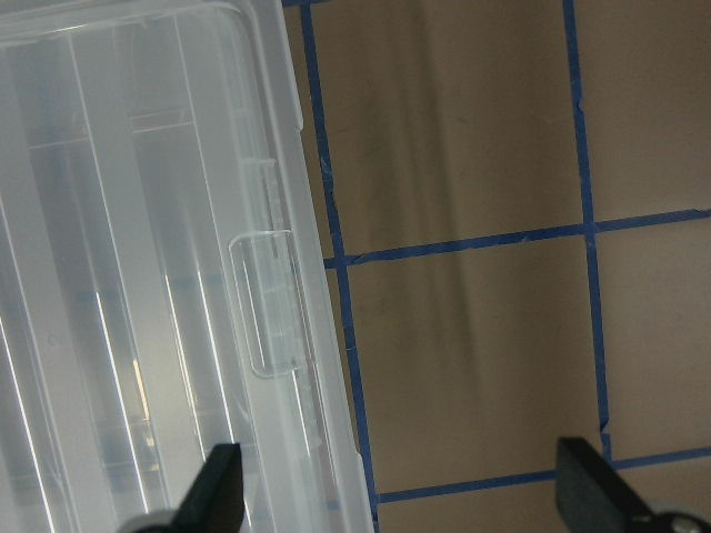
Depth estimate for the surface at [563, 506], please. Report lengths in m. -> About 0.140 m
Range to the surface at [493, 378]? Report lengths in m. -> About 0.506 m
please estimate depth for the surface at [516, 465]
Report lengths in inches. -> About 20.4 in
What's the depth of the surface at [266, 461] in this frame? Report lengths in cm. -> About 35.6 cm
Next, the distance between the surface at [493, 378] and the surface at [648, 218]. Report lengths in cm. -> About 21.2 cm
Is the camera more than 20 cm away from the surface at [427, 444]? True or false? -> True
